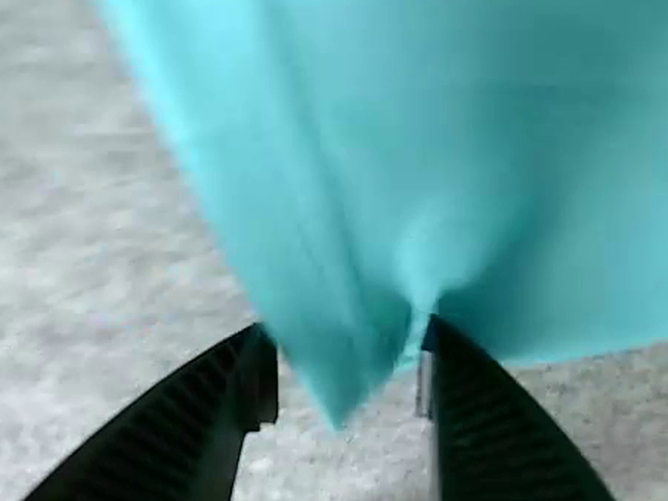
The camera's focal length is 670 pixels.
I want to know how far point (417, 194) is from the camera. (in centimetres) 11.4 cm
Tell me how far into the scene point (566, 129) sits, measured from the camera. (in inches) 4.4 in
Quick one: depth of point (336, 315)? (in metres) 0.127 m
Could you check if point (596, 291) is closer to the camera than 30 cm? yep
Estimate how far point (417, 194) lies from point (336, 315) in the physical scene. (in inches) 1.1 in
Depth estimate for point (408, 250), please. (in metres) 0.121 m
